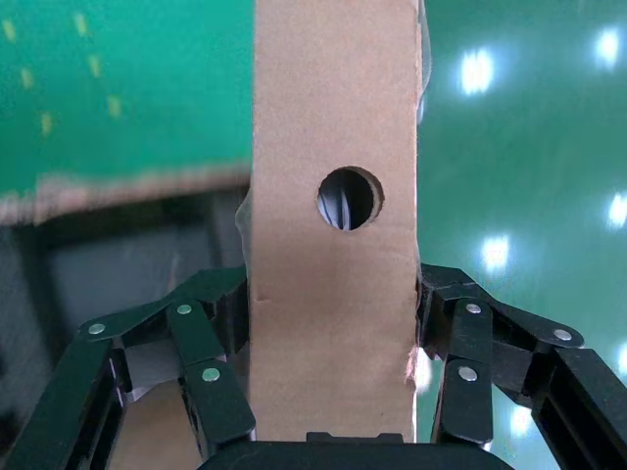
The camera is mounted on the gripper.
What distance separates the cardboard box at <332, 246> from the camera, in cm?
Depth: 12.7 cm.

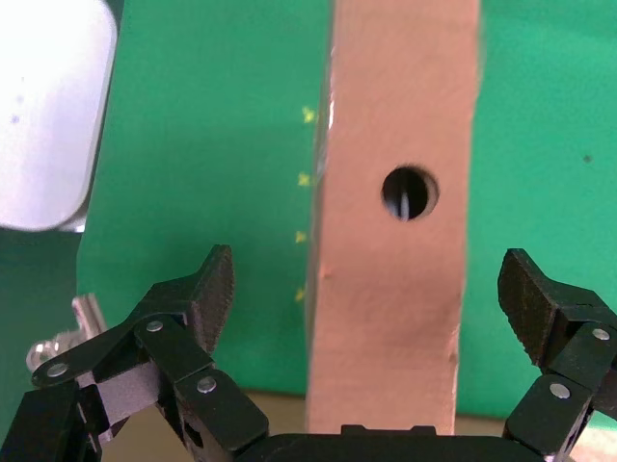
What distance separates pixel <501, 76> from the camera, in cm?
Depth: 38.3 cm.

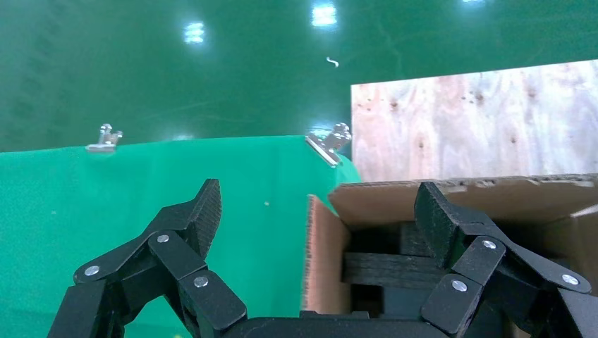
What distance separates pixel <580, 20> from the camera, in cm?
Depth: 47.6 cm.

